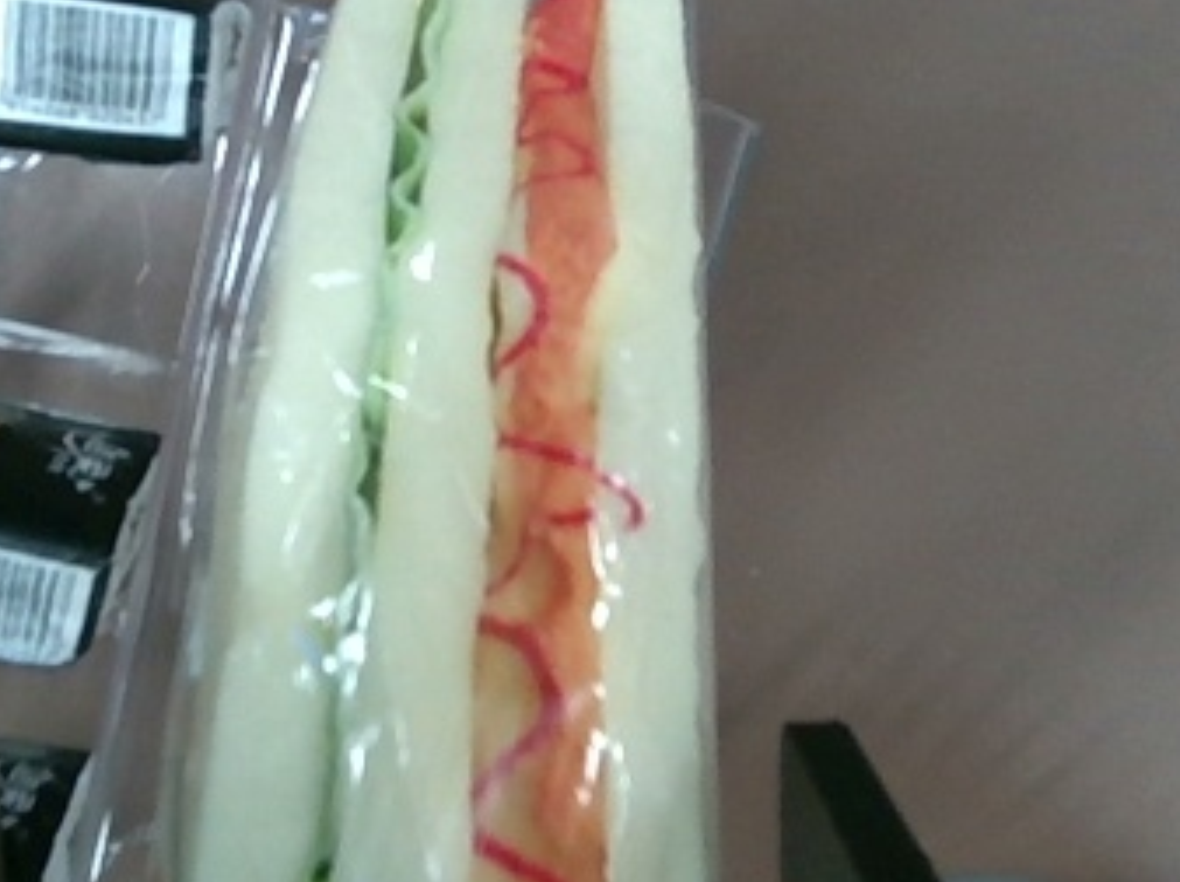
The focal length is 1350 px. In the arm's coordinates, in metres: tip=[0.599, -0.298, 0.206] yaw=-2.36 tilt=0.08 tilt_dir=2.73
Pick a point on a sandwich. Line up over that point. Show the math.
Sandwich: at (481, 523)
Spot straight below the gripper: (399, 737)
Gap right in the image ≈ 0.010 m
Gap up in the image ≈ 0.027 m
Image right, in the arm's axes = (cos(yaw), sin(yaw)) = (cos(-2.36), sin(-2.36)) = (-0.710, -0.704)
Image up, in the arm's axes = (-sin(yaw), cos(yaw)) = (0.704, -0.710)
Move = gap right · image right + gap up · image up = 0.010 · (-0.710, -0.704) + 0.027 · (0.704, -0.710) = (0.012, -0.026) m
New position = tip + move = (0.599, -0.298) + (0.012, -0.026) = (0.611, -0.324) m
Distance to move = √(0.012² + (-0.026)²) = 0.029 m
Lined up before the move (within 0.02 m)? 0.029 ≥ 0.02, so no
